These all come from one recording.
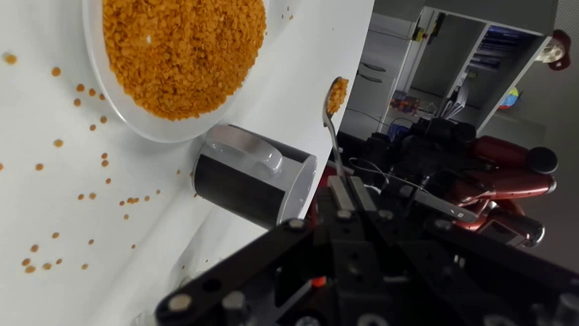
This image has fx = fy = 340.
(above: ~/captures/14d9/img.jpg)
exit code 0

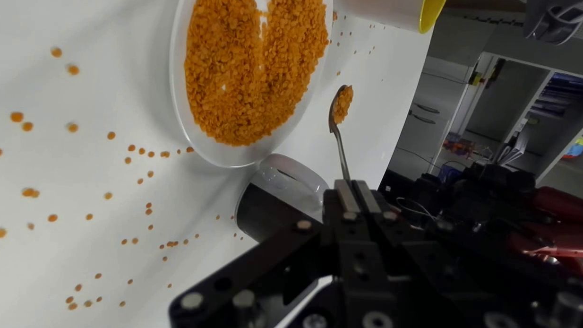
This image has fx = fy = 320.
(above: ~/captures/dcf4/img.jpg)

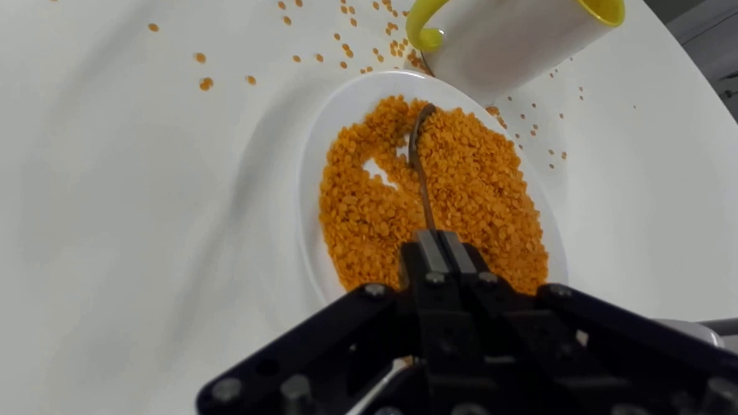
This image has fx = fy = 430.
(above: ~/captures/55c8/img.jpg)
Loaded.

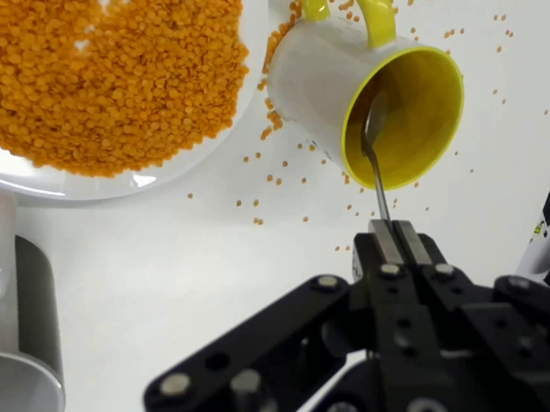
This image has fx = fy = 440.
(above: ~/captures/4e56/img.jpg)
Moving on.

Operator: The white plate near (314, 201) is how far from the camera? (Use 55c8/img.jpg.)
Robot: roughly 0.19 metres
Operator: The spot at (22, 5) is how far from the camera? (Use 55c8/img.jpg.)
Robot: roughly 0.16 metres
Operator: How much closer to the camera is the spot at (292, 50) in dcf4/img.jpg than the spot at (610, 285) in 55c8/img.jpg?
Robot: 0.05 metres
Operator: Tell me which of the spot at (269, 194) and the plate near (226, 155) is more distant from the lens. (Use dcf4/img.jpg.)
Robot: the spot at (269, 194)
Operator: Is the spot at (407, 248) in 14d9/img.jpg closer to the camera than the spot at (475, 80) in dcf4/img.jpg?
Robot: yep
